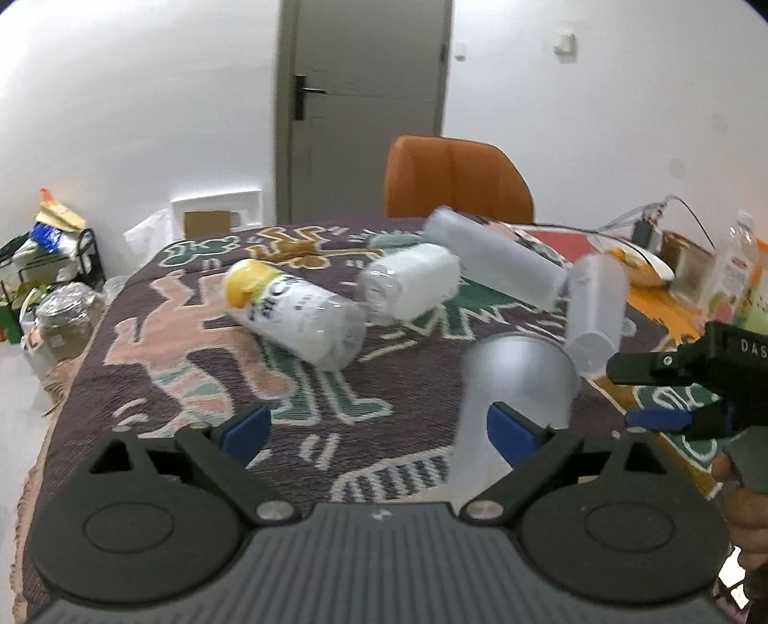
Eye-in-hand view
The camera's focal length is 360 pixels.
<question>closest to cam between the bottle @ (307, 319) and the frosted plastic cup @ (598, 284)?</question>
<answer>The nearer one is the bottle.</answer>
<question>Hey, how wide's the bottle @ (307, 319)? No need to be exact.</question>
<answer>6 cm</answer>
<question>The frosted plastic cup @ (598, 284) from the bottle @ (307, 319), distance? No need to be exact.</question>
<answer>Looks like 30 cm.</answer>
